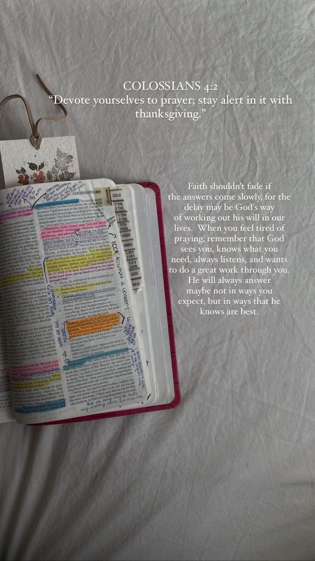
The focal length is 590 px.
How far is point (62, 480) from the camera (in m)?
0.539
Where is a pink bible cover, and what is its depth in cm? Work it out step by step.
Position in the image: (170, 331)
Endpoints: (128, 414), (158, 187)
Size in the image = √((158 - 128)² + (414 - 187)²) = 229 px
True size ≈ 21.0 cm
Depth = focal length × true size / size in the image = 590 × 21.0 / 229 = 54.1 cm
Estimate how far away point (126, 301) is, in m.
0.522
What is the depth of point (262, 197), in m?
0.549
